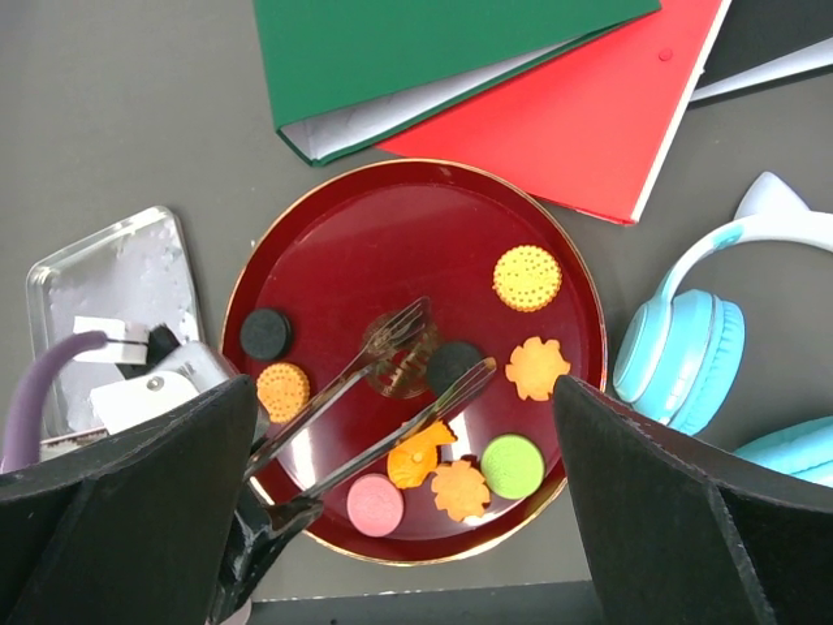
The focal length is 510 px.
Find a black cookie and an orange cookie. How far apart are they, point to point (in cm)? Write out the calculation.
Black cookie: at (267, 331), depth ≈ 42.0 cm
Orange cookie: at (536, 365), depth ≈ 35.7 cm
Difference in the image plane ≈ 20.8 cm
Depth difference = 42.0 - 35.7 = 6.3 cm
Total distance = sqrt(difference in the image plane^2 + depth difference^2) = sqrt(20.8^2 + 6.3^2) = 21.7 cm
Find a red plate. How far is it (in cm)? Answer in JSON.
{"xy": [397, 231], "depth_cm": 41.6}
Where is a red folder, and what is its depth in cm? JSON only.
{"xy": [579, 129], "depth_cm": 36.5}
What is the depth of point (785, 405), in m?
0.328
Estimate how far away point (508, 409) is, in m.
0.370
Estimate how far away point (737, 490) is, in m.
0.071
